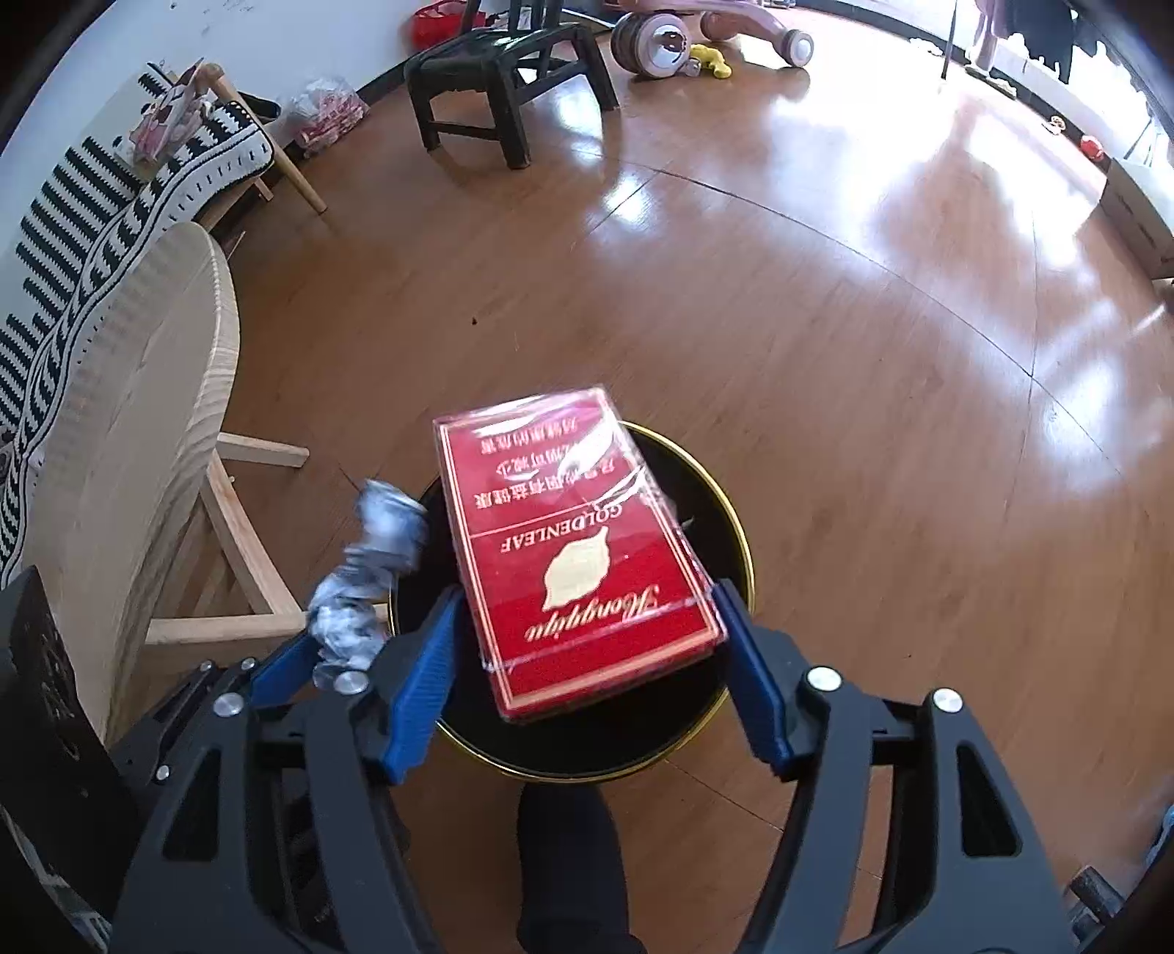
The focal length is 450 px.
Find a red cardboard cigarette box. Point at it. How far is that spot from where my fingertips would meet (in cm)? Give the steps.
Where the fingertips would meet: pixel (592, 606), depth: about 12.9 cm
Red cardboard cigarette box: pixel (585, 581), depth: about 10.4 cm
Ahead = object depth - fingertip depth = 10.4 - 12.9 = -2.5 cm
Right of the fingertips: about -0.2 cm
Down from the fingertips: about -1.3 cm
Total distance = sqrt(ahead^2 + right^2 + down^2) = sqrt((-2.5)^2 + (-0.2)^2 + (-1.3)^2) = 2.8 cm
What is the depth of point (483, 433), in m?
0.128
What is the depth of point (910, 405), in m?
0.503
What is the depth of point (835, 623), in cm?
44.8
